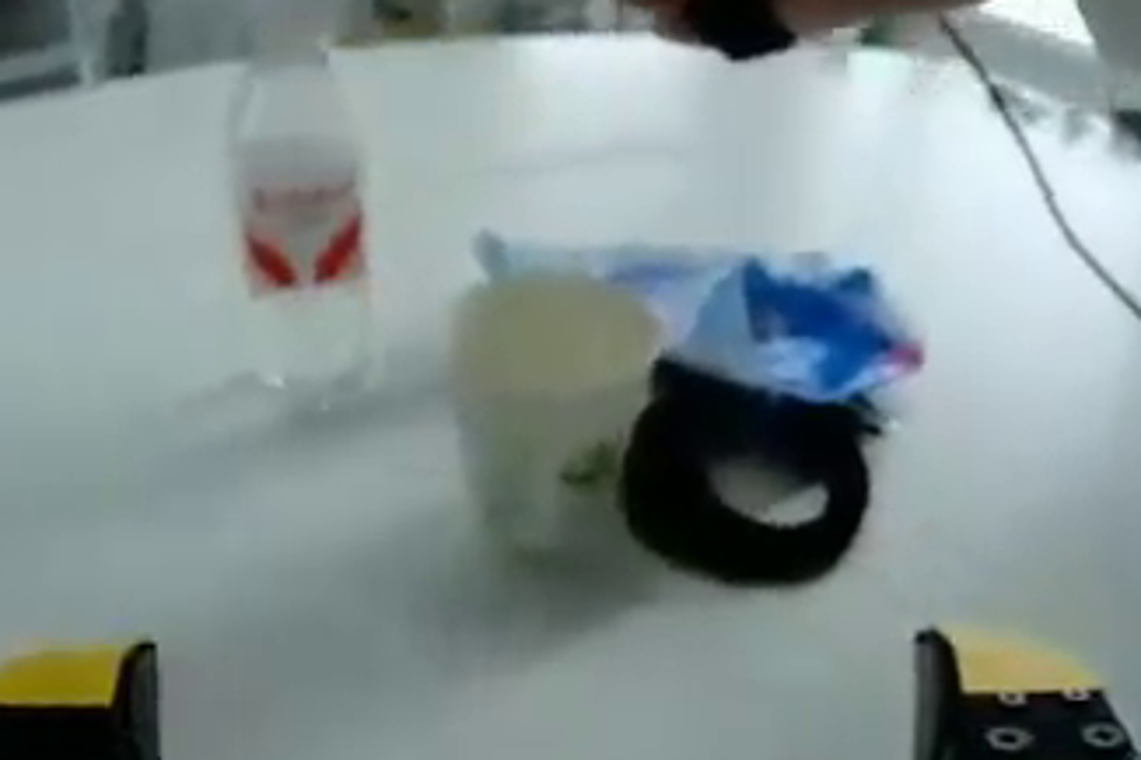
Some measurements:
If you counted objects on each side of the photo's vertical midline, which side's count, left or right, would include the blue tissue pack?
right
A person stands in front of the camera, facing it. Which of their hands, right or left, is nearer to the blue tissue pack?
left
